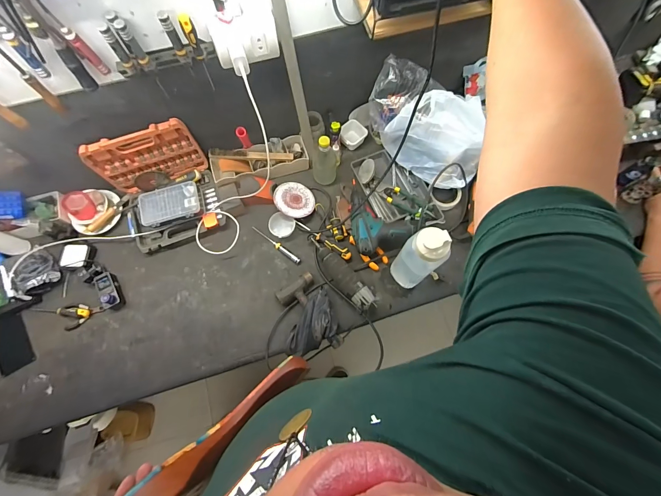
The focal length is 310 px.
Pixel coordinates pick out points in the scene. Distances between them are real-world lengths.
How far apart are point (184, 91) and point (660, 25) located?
1544 mm

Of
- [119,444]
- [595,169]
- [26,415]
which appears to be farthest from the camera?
[119,444]

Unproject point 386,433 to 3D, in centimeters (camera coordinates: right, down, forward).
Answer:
(4.2, 13.7, 22.7)

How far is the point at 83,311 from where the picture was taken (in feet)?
2.627

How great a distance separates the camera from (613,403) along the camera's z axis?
156mm

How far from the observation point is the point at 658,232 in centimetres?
89.6

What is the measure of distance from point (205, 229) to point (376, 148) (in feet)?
1.863

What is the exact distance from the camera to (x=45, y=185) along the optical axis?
81.4cm

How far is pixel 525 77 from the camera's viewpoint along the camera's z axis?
0.295 metres

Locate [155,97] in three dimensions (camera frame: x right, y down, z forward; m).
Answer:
(-0.391, -0.335, 0.684)

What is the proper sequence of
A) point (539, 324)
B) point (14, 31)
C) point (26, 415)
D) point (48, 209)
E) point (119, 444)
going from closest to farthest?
point (539, 324) → point (14, 31) → point (26, 415) → point (48, 209) → point (119, 444)

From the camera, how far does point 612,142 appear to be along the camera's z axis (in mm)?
250

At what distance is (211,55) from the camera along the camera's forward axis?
61.5 cm

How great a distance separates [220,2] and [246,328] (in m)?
0.710

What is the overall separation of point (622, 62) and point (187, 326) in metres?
1.714

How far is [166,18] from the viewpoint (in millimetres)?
522

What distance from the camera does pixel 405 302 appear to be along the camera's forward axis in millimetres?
819

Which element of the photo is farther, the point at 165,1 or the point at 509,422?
the point at 165,1

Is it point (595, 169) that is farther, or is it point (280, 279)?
point (280, 279)

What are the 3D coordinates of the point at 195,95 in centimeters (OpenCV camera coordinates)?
(-31.1, -35.1, 70.4)

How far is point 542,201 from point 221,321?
0.775 m

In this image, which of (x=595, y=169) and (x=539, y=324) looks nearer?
(x=539, y=324)
